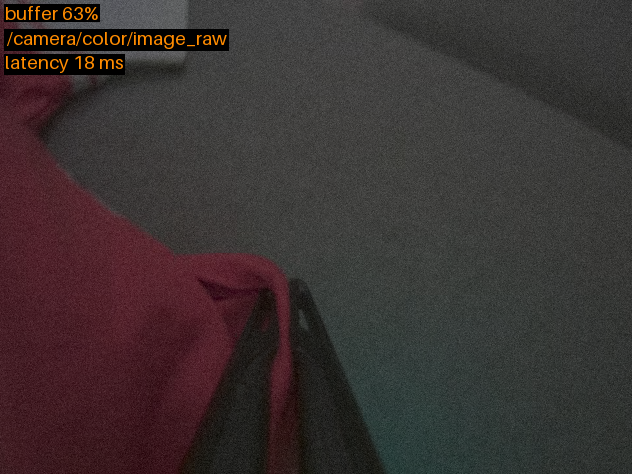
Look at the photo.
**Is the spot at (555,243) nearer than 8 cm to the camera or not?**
Nope

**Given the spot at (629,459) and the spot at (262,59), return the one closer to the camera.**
The spot at (629,459)

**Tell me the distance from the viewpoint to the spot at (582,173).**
~22.4 cm

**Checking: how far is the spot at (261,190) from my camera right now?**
~16.5 cm

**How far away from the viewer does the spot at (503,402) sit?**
~13.2 cm

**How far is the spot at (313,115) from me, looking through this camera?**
~20.5 cm

